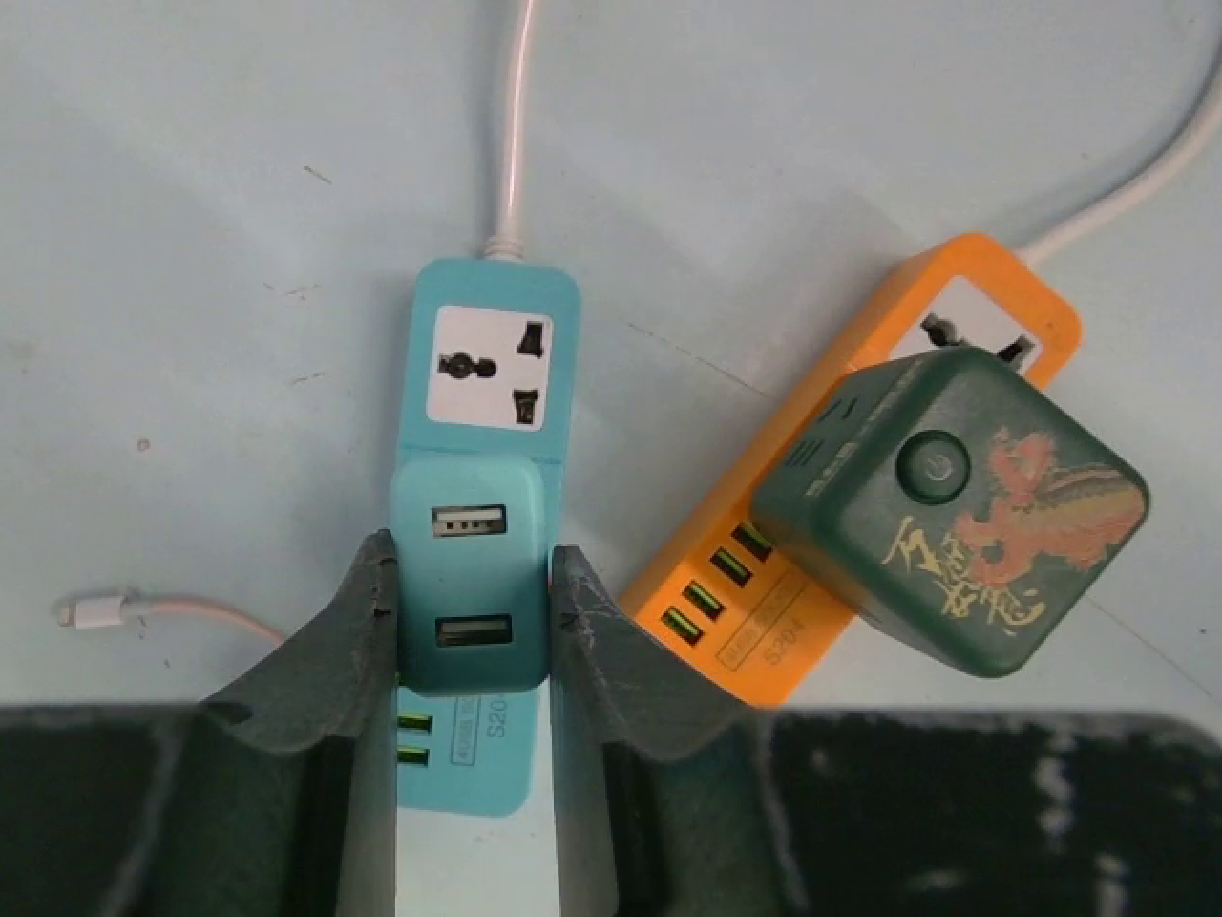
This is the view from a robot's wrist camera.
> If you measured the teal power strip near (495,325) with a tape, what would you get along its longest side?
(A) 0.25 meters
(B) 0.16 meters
(B)
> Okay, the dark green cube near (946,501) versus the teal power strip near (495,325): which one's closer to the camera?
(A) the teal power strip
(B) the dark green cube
(B)
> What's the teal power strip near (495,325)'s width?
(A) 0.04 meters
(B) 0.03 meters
(B)
